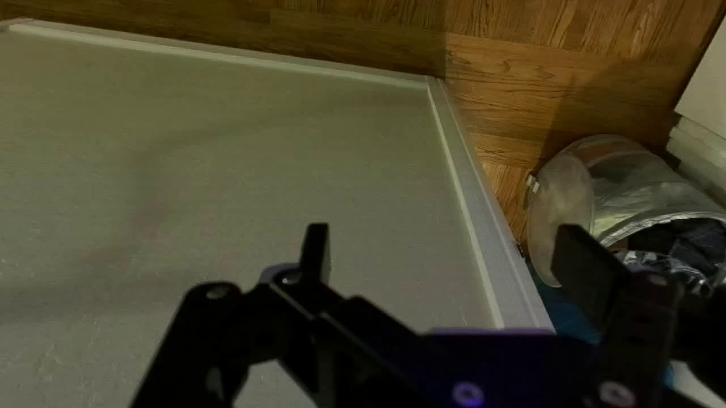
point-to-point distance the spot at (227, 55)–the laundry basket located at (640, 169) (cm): 133
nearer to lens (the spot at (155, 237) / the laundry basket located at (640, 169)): spot at (155, 237)
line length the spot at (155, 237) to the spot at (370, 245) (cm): 27
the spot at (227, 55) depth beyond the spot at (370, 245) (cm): 70
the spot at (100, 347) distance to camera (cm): 37
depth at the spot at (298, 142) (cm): 82
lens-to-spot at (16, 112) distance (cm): 75
